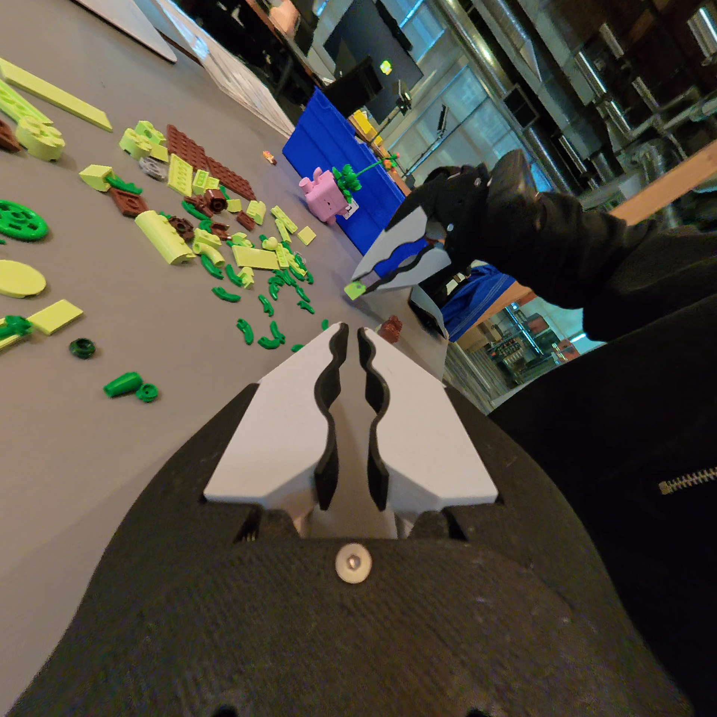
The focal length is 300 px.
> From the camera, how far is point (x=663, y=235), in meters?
0.338 m
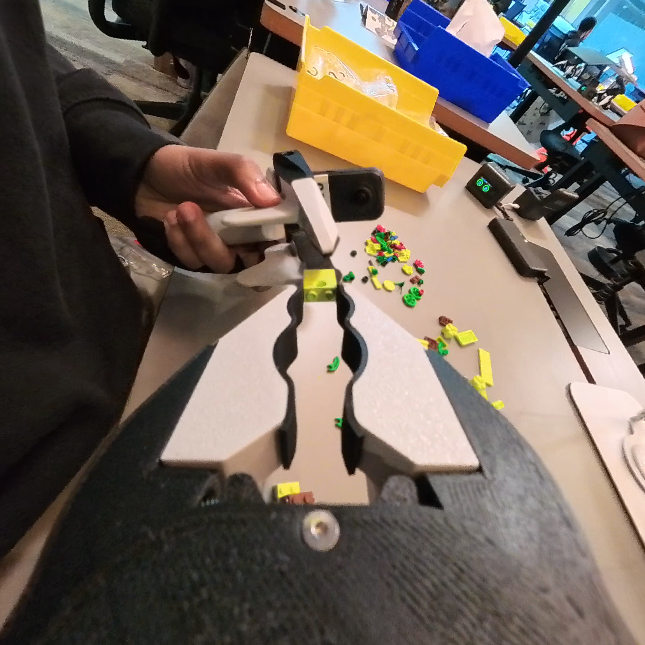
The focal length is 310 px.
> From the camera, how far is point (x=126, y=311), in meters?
0.223 m
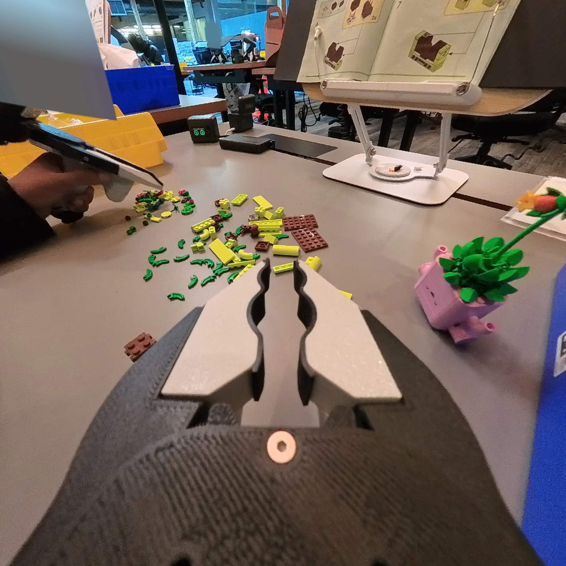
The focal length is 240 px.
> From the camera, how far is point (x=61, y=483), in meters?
0.144 m
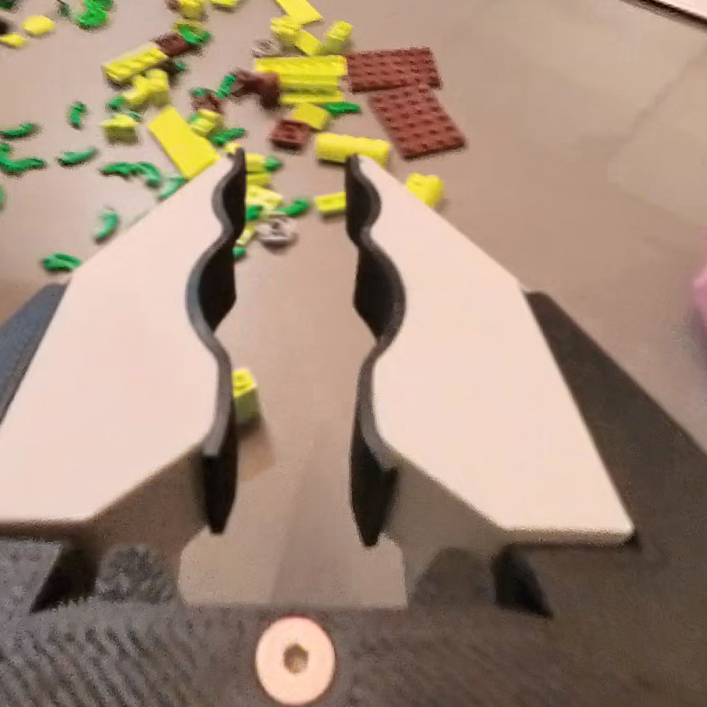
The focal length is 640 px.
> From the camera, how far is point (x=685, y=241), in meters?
0.266 m
